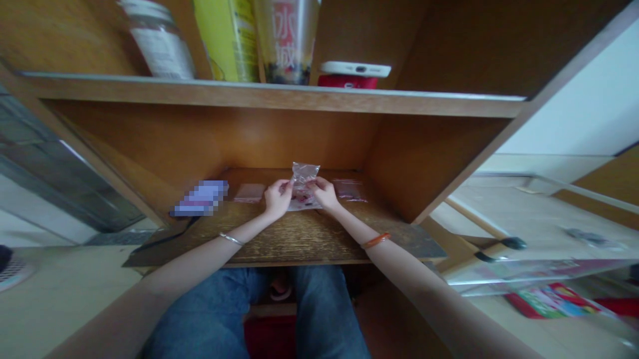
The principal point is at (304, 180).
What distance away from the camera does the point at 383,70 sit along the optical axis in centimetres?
18.1

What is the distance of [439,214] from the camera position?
1.801 feet

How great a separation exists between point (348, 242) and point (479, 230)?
45.5cm

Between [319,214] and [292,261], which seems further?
[319,214]

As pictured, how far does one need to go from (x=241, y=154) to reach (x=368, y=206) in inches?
20.70

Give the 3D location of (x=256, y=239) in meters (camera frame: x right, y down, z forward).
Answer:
(-0.101, 0.164, 0.335)

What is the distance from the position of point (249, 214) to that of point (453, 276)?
29.79 inches

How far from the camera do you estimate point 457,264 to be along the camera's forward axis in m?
0.54

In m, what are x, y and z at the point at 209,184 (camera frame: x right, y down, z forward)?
(-0.260, 0.014, 0.432)

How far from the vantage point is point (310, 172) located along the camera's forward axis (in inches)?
16.01

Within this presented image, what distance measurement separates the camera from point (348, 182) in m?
0.53

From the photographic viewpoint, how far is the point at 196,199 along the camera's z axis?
401 millimetres

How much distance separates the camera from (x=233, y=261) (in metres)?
0.29

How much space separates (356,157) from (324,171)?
0.14 meters

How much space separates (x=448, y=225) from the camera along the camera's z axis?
49.9 cm

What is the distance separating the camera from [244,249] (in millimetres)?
314

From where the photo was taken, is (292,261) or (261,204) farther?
(261,204)

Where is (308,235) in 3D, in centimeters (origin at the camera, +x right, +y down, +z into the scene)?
(0.7, 16.2, 35.0)

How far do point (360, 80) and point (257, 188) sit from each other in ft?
1.42

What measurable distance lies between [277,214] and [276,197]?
0.05 metres
